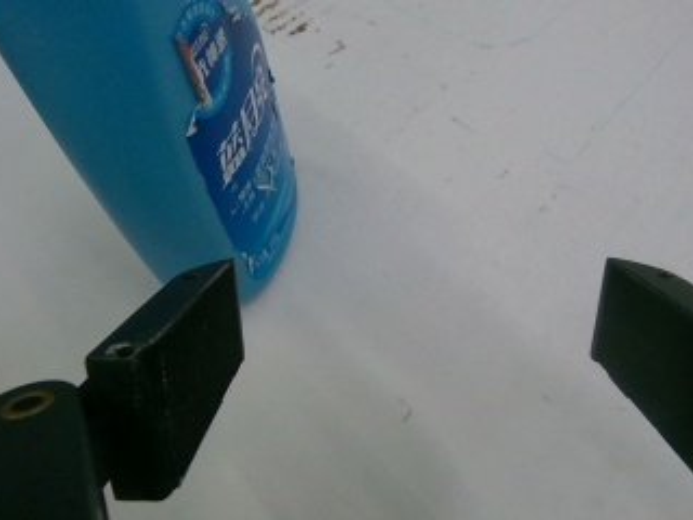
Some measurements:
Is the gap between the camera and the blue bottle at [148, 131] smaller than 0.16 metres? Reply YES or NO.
YES
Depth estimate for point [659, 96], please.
roughly 25.6 centimetres
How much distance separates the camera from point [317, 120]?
roughly 25.8 centimetres
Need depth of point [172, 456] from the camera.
roughly 7.3 centimetres
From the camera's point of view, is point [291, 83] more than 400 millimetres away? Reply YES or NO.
NO
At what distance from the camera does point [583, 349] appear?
roughly 18.1 centimetres
